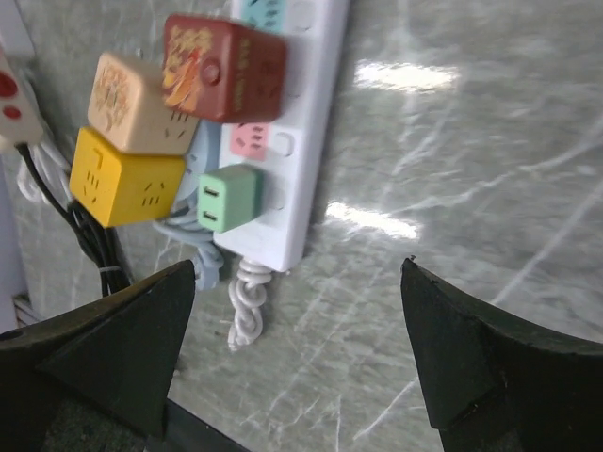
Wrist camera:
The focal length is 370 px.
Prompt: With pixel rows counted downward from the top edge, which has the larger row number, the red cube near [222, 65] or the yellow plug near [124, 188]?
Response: the yellow plug

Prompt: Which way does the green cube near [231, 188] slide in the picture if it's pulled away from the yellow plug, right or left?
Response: right

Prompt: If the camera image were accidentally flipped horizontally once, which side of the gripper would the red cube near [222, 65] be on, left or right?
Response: right

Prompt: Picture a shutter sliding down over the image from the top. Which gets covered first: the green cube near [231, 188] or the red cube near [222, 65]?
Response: the red cube

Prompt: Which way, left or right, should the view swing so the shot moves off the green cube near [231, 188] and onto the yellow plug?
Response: left

